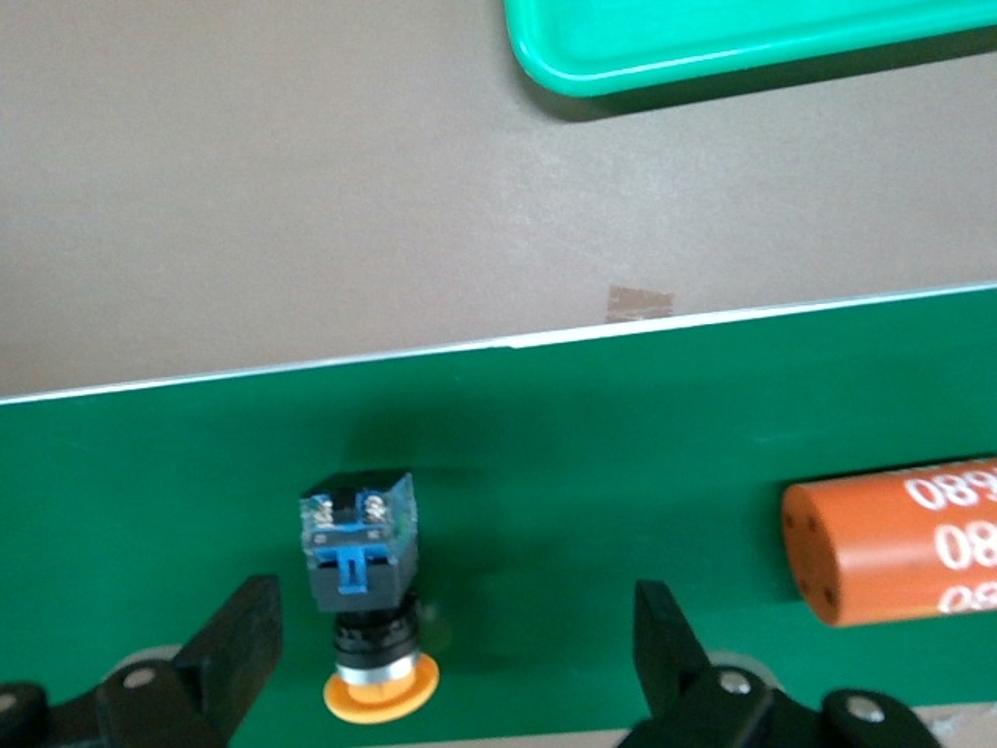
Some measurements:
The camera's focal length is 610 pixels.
- Where is the yellow button at pixel [366, 599] left-right relative to the gripper fingers, and how far in cm?
= left: 3.0
- Would moving the gripper 3.7 centimeters in its pointing direction leave it still before the yellow button at pixel [366, 599]? Answer yes or no.
= No.
